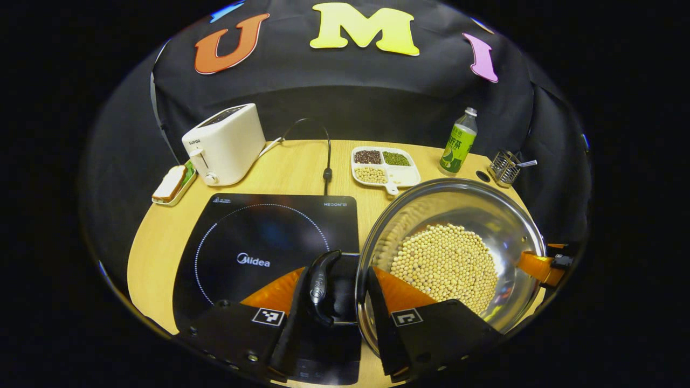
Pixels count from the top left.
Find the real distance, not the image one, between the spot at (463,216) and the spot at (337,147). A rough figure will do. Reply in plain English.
Close to 40 centimeters.
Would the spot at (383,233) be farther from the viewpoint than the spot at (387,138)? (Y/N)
N
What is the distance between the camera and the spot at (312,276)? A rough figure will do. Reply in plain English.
12 centimeters.
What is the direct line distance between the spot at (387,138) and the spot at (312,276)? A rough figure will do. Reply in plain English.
That's roughly 58 centimeters.
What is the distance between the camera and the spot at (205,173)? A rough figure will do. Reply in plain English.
30 centimeters or so.
